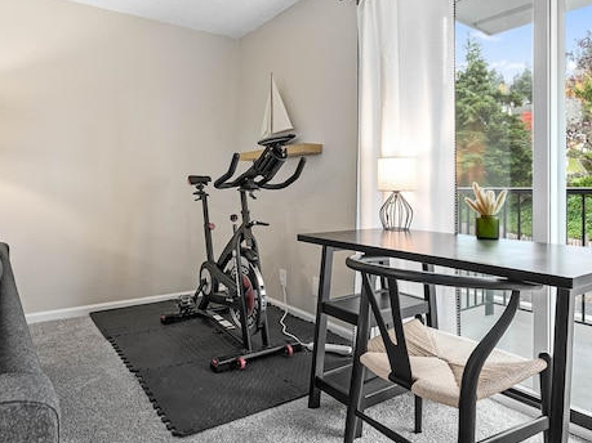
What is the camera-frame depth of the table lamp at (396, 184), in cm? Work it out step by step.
Edge pixels: (396, 156), (396, 230)
Real size parallel to the image plane ≈ 38.3 cm
Apparent size = 230 − 156 = 74 px
Focal length ≈ 420 px
Distance from the camera = focal length × real size ÷ apparent size = 420 × 38.3 ÷ 74 = 217.4 cm
